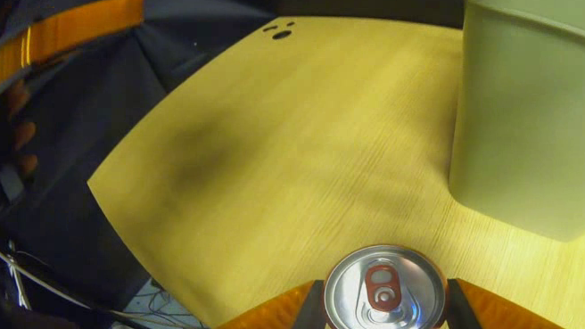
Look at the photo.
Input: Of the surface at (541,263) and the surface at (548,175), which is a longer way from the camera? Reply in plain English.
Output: The surface at (541,263) is more distant.
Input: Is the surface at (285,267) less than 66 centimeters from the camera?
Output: Yes.
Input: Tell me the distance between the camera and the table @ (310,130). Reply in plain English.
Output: Close to 39.5 centimeters.
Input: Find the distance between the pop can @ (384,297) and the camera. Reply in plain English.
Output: Maybe 11.6 centimeters.
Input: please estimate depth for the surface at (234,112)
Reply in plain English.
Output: About 48.9 centimeters.
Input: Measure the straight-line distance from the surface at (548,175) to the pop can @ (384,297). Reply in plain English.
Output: Just about 14.7 centimeters.
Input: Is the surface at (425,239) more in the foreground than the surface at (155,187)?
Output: Yes.
